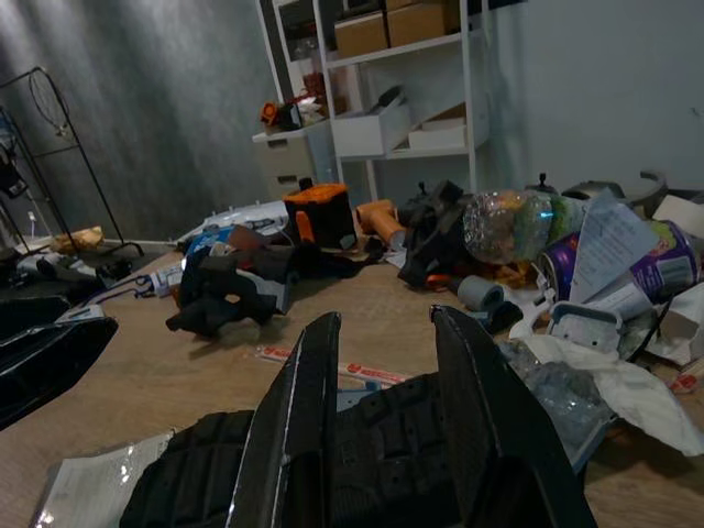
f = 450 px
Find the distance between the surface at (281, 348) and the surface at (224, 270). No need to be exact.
9 centimetres
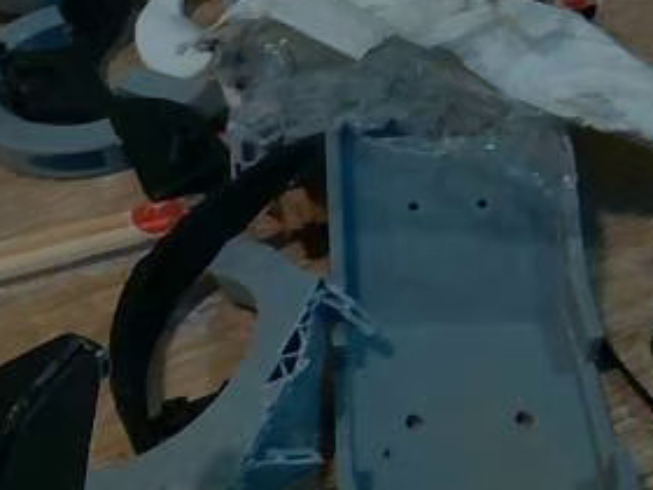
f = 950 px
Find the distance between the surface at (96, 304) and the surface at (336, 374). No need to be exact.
6 centimetres
